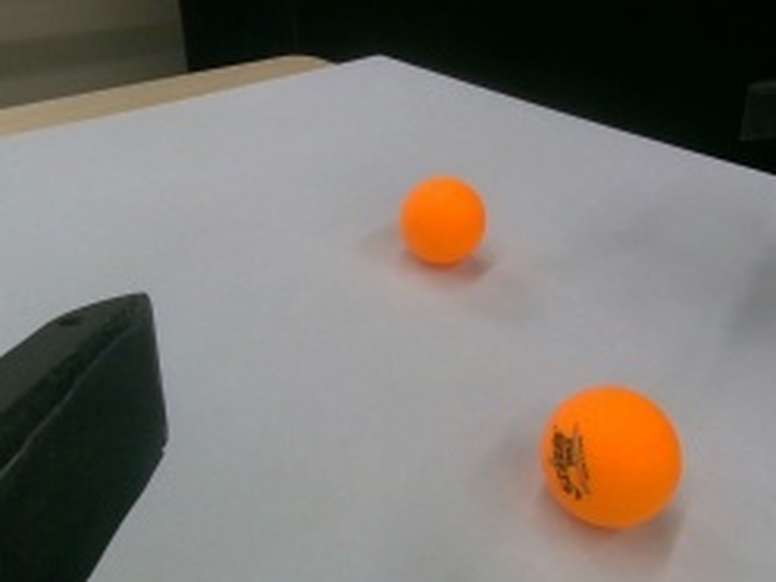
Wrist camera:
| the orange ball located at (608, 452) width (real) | 4 centimeters |
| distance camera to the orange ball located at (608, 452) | 18 centimeters |
